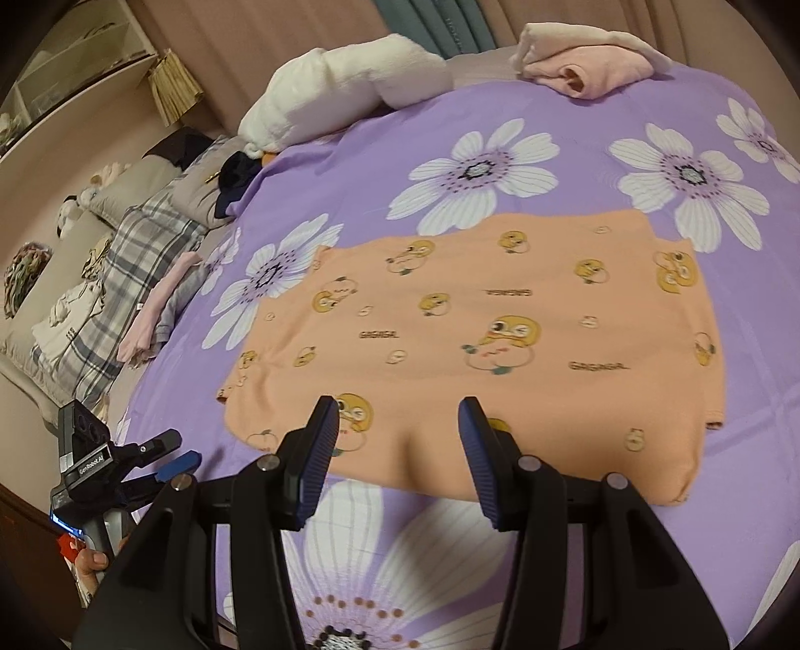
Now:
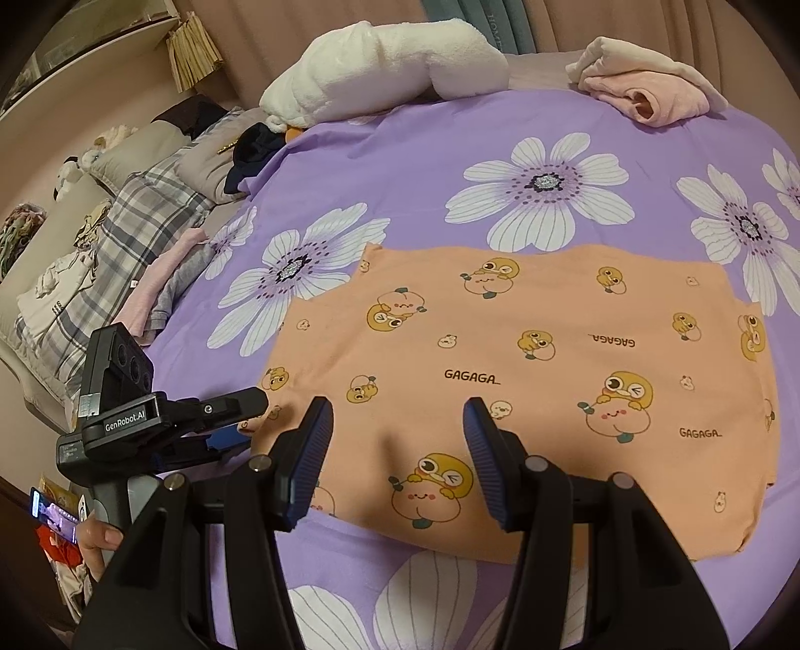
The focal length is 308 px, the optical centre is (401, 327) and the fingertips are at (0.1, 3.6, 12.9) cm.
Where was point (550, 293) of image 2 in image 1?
[455, 262]
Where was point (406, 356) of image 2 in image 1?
[336, 327]
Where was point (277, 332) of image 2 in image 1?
[251, 326]
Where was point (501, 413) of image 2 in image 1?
[397, 359]
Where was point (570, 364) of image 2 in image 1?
[462, 316]
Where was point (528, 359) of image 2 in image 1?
[426, 316]
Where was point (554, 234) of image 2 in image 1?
[475, 213]
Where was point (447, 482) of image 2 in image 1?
[354, 417]
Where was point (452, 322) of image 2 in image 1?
[372, 298]
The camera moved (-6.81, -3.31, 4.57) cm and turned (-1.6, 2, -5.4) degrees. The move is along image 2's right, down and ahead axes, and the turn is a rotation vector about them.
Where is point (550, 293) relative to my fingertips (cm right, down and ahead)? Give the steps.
Match in image 1: (455, 262)
Lens distortion: too large to triangulate
Depth ≈ 20.7 cm
Right of the camera ≈ 11.0 cm
Down from the camera ≈ -2.5 cm
From the fingertips = (right, down, depth) − fingertips = (11.0, -2.5, 20.7) − (0.1, 3.6, 12.9) = (10.9, -6.1, 7.8) cm
Between the fingers? no
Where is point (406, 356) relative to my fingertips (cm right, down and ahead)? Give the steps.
Match in image 1: (336, 327)
Lens distortion: small
Corrected for the turn = (336, 327) rotated by (1.6, -2, 5.4) degrees = (325, 312)
Disparity in x = 325 − 406 = -81 px
Pixels from centre = 325 − 401 = -76 px
Depth = (focal length × move right − pixels from centre × move ahead) ÷ disparity = (308 × (-6.81) − (-76) × 4.57) ÷ (-81) = (-2097.48 − (-347.32)) ÷ (-81) = -1750.16 ÷ (-81) = 21.6 cm
Right of the camera = (x − centre x) × depth ÷ focal length = (406 − 401) × 21.6 ÷ 308 = 0.4 cm
Down from the camera = (y − centre y) × depth ÷ focal length = (356 − 327) × 21.6 ÷ 308 = 2.0 cm
From the fingertips = (right, down, depth) − fingertips = (0.4, 2.0, 21.6) − (0.1, 3.6, 12.9) = (0.3, -1.6, 8.7) cm
Between the fingers? no
